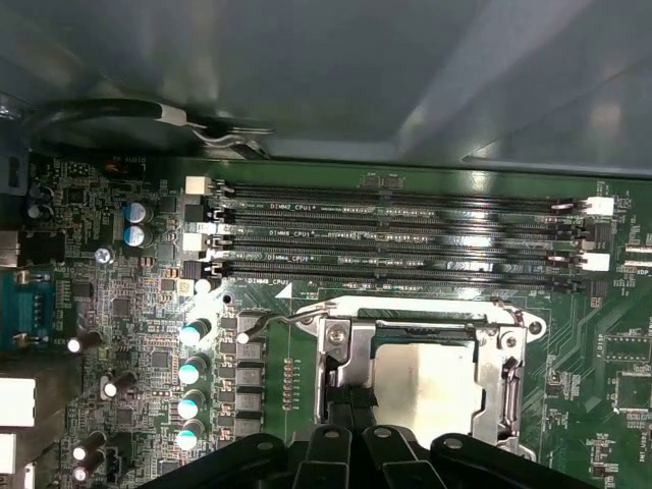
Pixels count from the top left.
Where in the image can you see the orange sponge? No orange sponge visible.
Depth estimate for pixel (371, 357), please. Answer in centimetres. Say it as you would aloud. Sixteen centimetres.
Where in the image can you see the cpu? (428, 382)
